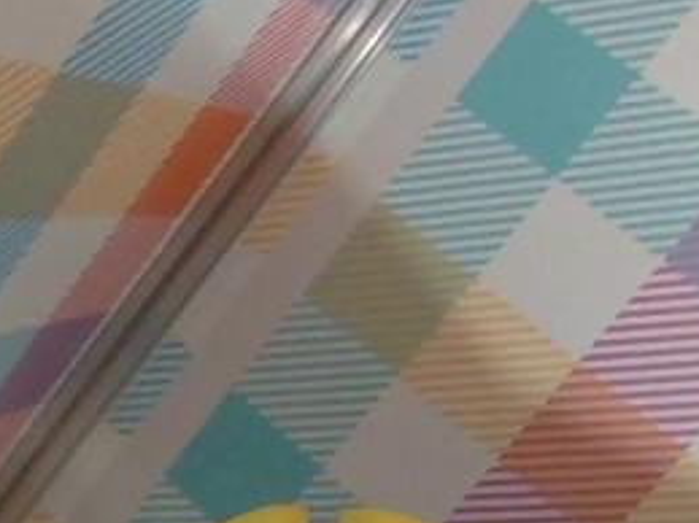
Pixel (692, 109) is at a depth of 68.5 cm.
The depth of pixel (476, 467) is 73.6 cm.
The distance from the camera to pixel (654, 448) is 70.5 cm.
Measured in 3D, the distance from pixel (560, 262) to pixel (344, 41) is 20.9 cm.
